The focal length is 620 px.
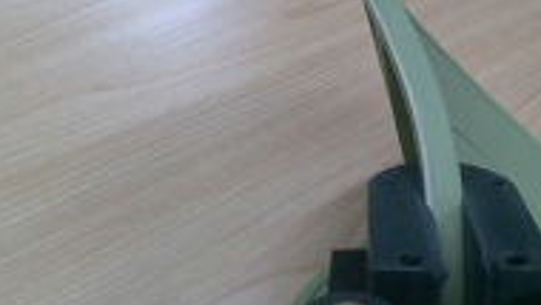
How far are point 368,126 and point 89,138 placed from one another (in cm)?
10.1

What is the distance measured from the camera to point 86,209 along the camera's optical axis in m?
0.207

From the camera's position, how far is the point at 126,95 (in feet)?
0.791

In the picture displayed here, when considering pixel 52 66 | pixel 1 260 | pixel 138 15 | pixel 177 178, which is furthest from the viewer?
pixel 138 15

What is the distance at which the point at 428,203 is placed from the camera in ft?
0.308

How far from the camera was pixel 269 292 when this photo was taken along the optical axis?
0.192m

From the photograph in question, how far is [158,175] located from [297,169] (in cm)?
4.8

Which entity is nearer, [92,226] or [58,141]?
[92,226]

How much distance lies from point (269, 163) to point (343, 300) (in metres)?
0.153

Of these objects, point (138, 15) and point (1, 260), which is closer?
point (1, 260)

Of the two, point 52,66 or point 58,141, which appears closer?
point 58,141

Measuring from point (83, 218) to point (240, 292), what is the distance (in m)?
0.055

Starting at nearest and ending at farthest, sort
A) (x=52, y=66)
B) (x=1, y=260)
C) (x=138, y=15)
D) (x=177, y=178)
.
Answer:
(x=1, y=260) < (x=177, y=178) < (x=52, y=66) < (x=138, y=15)

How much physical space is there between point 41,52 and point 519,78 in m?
0.198

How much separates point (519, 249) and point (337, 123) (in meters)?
0.165

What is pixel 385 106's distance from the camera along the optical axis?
250 millimetres

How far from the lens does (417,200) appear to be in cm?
9.4

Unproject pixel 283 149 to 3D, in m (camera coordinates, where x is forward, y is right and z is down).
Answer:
(0.230, 0.005, -0.001)

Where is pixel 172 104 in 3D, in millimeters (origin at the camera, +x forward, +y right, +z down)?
(240, -35, -18)

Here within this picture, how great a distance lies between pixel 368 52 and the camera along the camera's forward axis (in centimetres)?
27.0

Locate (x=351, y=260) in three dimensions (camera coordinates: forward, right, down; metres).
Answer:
(0.091, 0.012, 0.016)

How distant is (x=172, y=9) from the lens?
275 mm

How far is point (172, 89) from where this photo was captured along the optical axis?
0.245 meters
